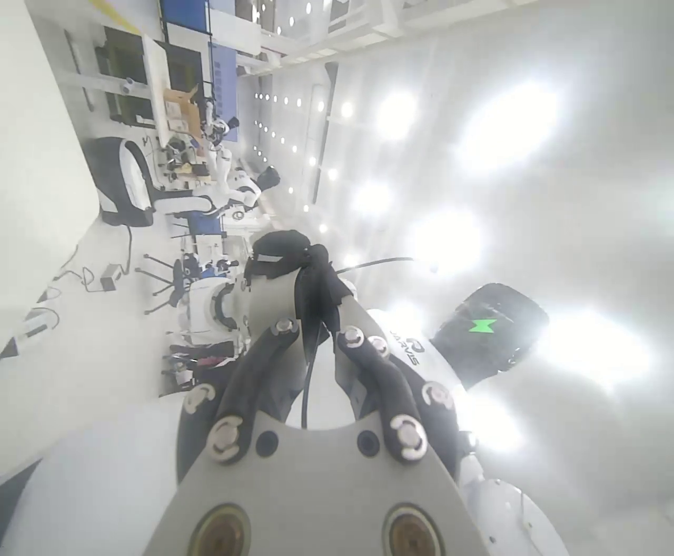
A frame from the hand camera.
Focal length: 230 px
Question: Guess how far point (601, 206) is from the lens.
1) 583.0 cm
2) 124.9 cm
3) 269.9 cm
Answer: 3) 269.9 cm

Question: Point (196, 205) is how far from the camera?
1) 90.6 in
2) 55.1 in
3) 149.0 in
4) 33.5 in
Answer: 1) 90.6 in

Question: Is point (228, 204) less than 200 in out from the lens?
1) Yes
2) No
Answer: 1) Yes

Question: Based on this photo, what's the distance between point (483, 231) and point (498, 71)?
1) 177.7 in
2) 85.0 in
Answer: 2) 85.0 in

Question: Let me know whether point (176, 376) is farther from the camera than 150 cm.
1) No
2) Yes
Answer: 2) Yes

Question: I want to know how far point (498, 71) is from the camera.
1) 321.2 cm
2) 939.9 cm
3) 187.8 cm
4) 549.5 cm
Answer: 1) 321.2 cm

